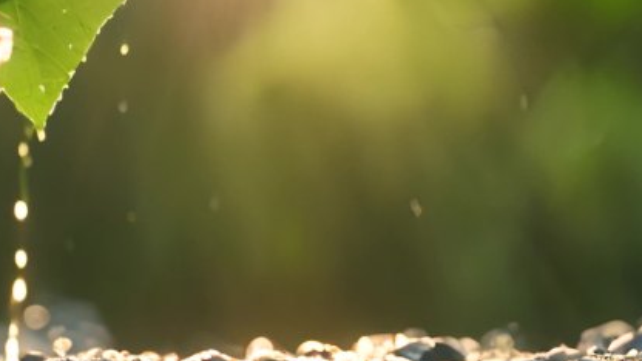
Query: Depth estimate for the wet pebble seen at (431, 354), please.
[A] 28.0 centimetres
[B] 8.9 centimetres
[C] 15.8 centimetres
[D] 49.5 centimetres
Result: D
